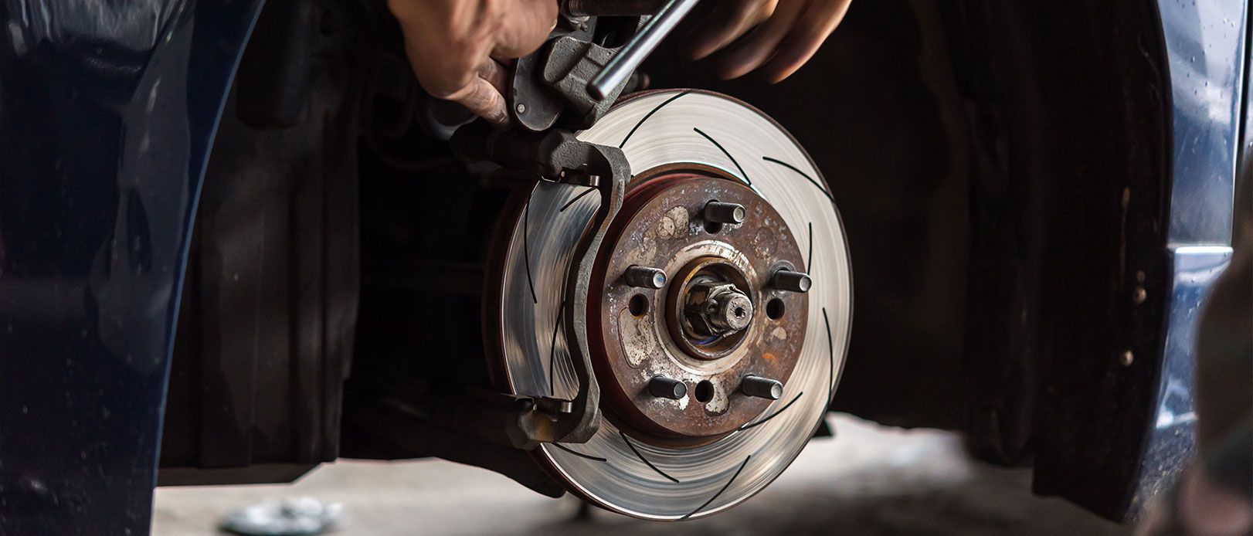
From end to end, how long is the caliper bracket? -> Approx. 19.1 cm
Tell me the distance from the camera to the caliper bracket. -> Approx. 97.0 cm
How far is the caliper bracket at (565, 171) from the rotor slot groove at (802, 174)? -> Approx. 20.8 cm
